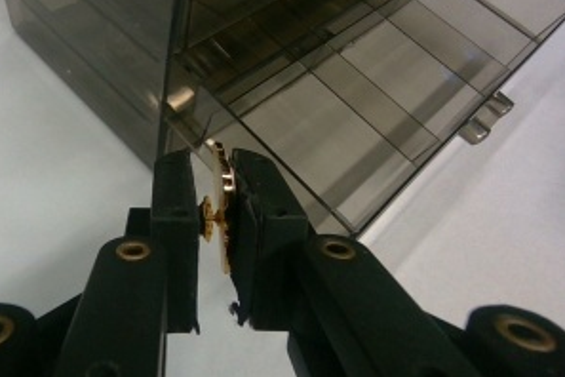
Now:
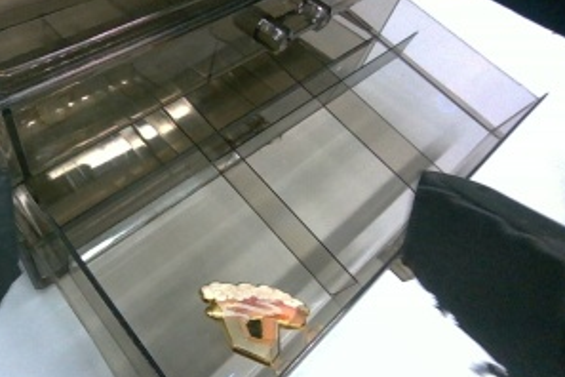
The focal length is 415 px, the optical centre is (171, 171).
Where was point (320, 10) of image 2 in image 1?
out of view
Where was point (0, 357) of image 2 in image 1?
hidden
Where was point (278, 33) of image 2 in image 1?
out of view
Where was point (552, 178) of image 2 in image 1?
out of view
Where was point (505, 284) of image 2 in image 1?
on the gripper
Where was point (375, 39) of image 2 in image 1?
out of view
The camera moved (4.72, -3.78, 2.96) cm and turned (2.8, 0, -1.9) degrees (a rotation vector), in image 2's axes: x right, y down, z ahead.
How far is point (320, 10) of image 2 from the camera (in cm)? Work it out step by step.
In image 1: out of view, so can't triangulate
Depth ≈ 15.8 cm
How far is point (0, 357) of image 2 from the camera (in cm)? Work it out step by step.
In image 1: hidden, so can't triangulate
Depth ≈ 15.5 cm
